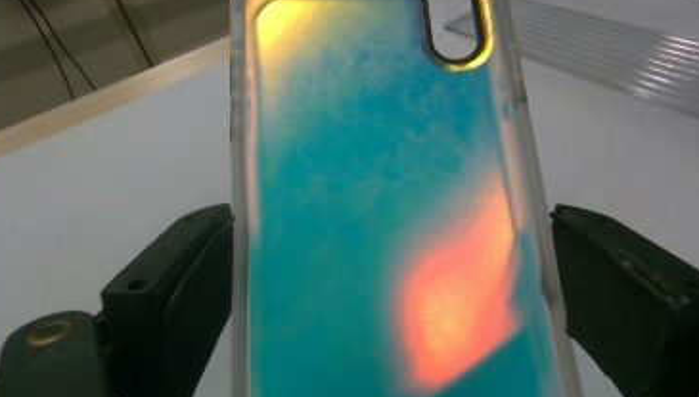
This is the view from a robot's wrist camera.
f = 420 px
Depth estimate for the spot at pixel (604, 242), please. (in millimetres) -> The depth is 74mm.
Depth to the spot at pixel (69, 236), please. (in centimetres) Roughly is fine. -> It's about 26cm away.
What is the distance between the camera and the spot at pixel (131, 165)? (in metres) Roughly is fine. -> The spot at pixel (131, 165) sits about 0.30m away.
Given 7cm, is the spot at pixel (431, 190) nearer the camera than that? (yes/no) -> no
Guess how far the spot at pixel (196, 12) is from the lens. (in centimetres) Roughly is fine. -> 142cm or so.
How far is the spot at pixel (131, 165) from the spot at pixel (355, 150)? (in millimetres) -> They're about 262mm apart.
